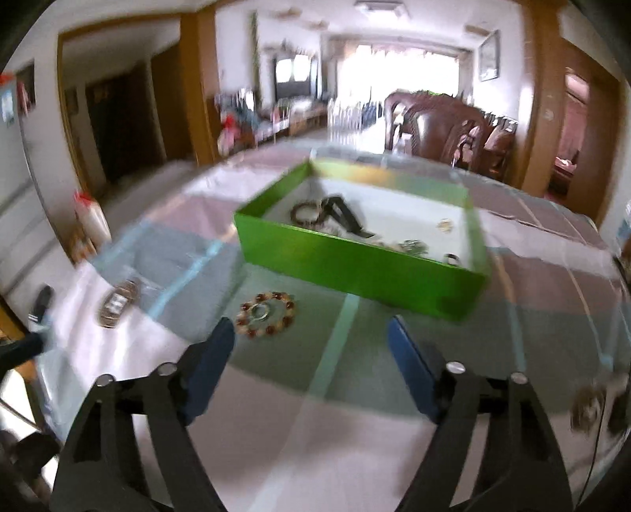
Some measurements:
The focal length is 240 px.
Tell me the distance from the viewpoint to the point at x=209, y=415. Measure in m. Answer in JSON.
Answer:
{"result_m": 0.16}
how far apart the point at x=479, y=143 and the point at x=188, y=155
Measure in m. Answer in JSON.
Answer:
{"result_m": 3.78}
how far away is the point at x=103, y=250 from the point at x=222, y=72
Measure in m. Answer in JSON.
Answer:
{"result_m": 3.43}
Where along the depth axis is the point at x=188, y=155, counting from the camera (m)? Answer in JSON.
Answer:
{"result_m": 3.21}
